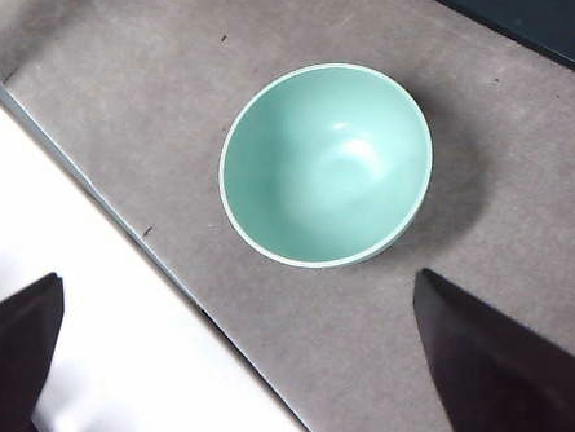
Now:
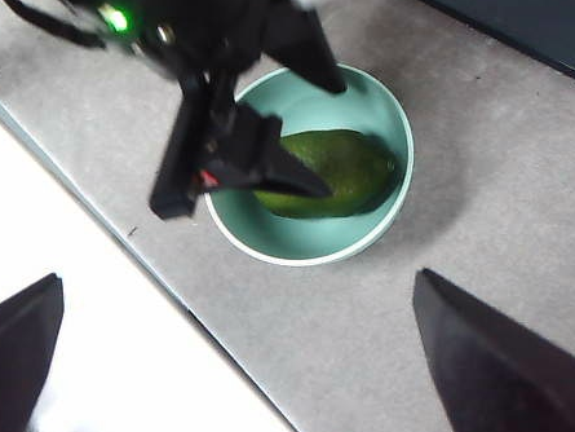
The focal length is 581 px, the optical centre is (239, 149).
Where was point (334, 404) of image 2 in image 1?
[348, 407]
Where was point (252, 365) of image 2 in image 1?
[266, 366]
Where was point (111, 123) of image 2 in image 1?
[127, 123]
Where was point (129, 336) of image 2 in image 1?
[144, 336]
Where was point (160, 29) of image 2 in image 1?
moved
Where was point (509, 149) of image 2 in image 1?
[528, 152]
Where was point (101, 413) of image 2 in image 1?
[115, 411]
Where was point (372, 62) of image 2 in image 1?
[390, 64]
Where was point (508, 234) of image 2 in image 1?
[527, 238]
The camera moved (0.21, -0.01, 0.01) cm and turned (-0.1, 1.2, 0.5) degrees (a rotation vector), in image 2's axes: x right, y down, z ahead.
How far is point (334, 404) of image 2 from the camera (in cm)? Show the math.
Same point in image 1: (348, 407)
Lens distortion: small
Corrected for the turn = (348, 407) rotated by (0.1, -1.2, -0.5) degrees = (338, 404)
Parallax in x = 338 − 334 = 4 px, too small to triangulate
Estimated depth ≈ 32.2 cm
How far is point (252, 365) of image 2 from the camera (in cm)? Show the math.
Same point in image 1: (266, 366)
Lens distortion: small
Corrected for the turn = (266, 366) rotated by (0.1, -1.2, -0.5) degrees = (256, 364)
Parallax in x = 256 − 252 = 4 px, too small to triangulate
Estimated depth ≈ 34.7 cm
